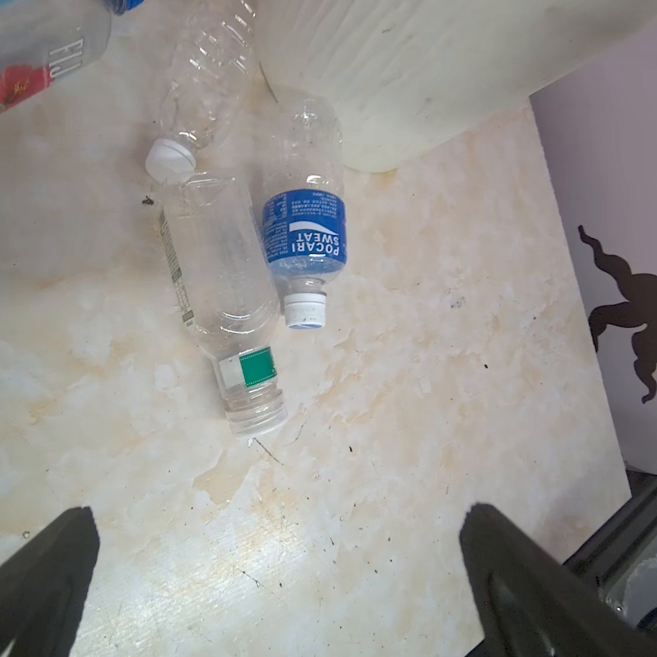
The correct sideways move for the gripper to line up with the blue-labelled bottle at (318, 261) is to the right.
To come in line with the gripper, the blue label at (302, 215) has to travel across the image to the left.
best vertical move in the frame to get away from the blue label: down
